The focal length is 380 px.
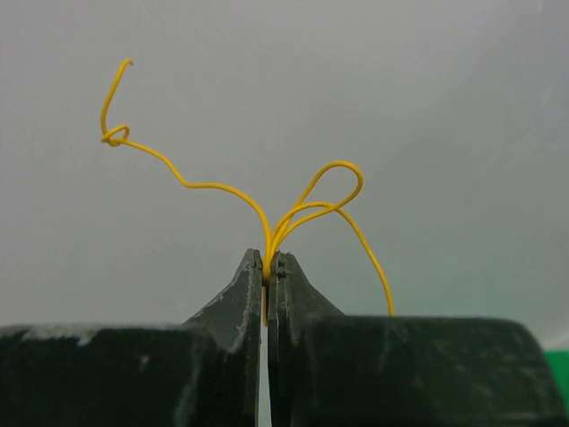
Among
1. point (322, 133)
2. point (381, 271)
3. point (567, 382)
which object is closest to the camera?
point (322, 133)

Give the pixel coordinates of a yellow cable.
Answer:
(205,186)

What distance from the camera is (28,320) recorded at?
0.27 m

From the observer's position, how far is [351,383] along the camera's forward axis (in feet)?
0.10

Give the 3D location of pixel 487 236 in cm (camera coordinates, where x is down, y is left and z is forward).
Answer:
(2.3, -21.0, 39.7)

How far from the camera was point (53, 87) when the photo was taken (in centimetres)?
21.5

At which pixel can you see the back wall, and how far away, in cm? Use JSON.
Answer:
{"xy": [482, 106], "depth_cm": 32.0}

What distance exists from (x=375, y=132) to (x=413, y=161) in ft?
0.16

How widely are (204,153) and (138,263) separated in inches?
3.74

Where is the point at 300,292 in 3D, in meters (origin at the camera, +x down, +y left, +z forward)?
(0.021, -0.004, 0.101)

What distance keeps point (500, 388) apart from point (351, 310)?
35.7cm

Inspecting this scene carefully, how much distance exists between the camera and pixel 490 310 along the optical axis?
45.8 centimetres

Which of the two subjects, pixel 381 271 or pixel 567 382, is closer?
pixel 381 271

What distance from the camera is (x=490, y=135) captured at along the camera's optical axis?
33.7 centimetres

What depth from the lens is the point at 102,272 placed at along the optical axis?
27.2 centimetres

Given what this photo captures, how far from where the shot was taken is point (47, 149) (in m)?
0.23

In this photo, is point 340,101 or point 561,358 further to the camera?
point 561,358

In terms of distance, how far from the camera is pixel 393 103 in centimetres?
29.2

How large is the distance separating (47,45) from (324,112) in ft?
0.57
